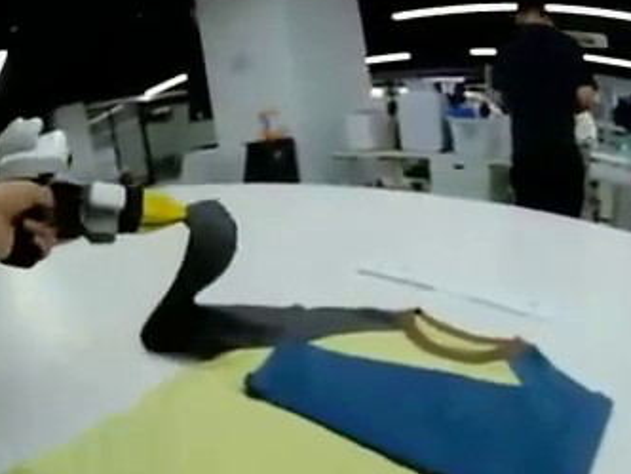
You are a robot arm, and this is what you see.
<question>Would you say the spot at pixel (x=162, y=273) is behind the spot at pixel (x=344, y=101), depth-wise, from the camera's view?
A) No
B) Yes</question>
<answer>A) No</answer>
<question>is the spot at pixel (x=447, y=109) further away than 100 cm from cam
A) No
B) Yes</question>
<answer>B) Yes</answer>
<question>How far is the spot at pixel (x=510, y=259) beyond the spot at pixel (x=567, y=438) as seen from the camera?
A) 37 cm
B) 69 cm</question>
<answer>A) 37 cm</answer>
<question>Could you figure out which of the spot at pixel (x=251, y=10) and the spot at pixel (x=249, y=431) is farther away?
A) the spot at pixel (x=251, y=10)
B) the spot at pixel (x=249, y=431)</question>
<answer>A) the spot at pixel (x=251, y=10)</answer>
